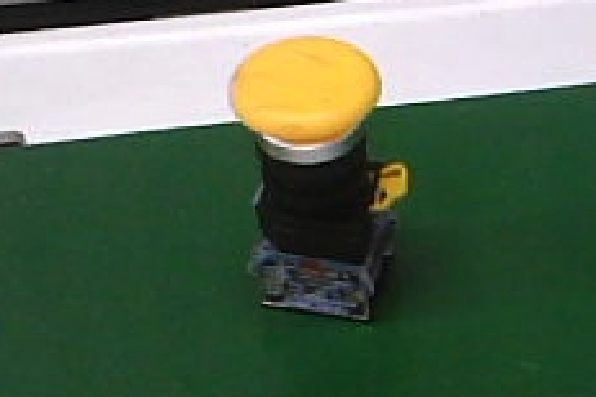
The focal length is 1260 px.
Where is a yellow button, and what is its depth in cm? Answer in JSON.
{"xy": [308, 88], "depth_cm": 31.1}
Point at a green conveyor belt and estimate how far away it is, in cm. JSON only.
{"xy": [14, 338], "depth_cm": 35.5}
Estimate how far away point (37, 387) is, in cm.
34.3
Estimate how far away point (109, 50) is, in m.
0.56
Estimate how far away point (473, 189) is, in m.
0.40
